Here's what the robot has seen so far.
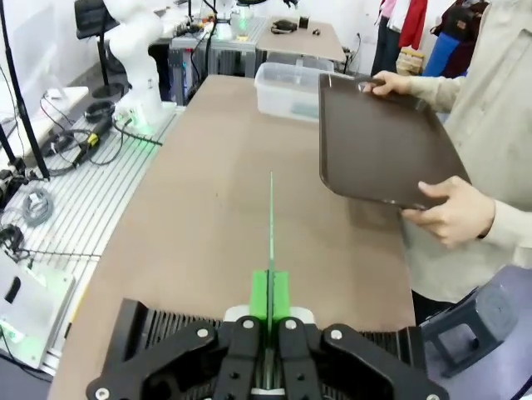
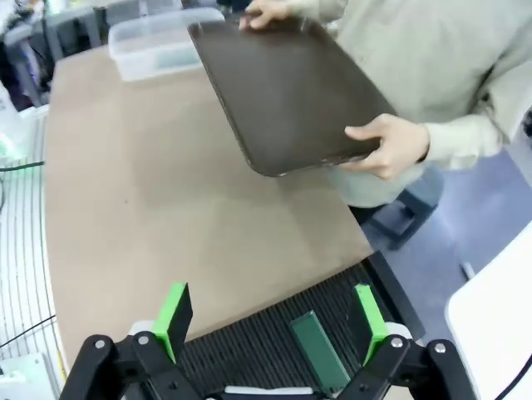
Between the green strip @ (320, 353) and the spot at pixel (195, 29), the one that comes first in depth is the green strip @ (320, 353).
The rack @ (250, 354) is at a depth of 41.9 cm.
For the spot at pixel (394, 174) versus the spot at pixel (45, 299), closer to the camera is the spot at pixel (394, 174).
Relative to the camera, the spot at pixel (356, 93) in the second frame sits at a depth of 48.9 cm.
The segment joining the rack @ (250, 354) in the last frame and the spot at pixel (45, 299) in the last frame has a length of 49.2 cm.
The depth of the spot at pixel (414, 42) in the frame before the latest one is 192.4 cm.
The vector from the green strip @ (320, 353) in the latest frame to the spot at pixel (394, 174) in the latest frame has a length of 27.5 cm.
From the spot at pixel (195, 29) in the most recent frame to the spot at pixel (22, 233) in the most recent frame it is 65.0 cm.
